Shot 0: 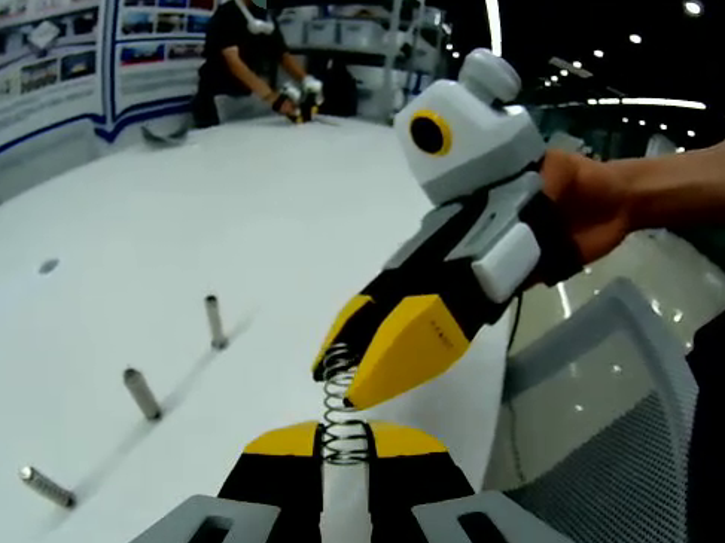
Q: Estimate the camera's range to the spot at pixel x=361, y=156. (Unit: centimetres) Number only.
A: 90.6
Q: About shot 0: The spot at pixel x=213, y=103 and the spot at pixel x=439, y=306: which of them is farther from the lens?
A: spot at pixel x=213, y=103
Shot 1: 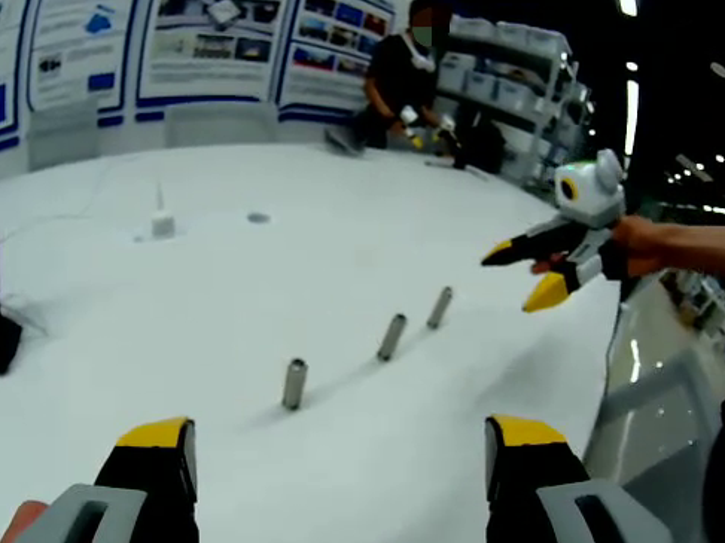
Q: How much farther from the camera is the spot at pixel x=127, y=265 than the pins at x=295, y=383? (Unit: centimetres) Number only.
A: 10.8
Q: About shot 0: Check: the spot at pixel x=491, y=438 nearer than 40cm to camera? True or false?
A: true
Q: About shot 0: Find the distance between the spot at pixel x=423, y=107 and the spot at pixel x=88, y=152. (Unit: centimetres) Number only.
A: 110.8
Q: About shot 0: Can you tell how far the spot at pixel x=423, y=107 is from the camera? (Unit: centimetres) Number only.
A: 15.3
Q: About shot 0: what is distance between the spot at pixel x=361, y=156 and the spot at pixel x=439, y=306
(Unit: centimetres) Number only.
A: 86.9
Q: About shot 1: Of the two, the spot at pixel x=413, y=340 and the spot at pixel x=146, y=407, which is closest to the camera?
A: spot at pixel x=146, y=407
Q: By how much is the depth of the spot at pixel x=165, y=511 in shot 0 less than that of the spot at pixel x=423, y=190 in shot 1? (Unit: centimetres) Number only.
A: 82.1
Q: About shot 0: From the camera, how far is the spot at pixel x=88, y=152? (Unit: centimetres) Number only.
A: 68.7
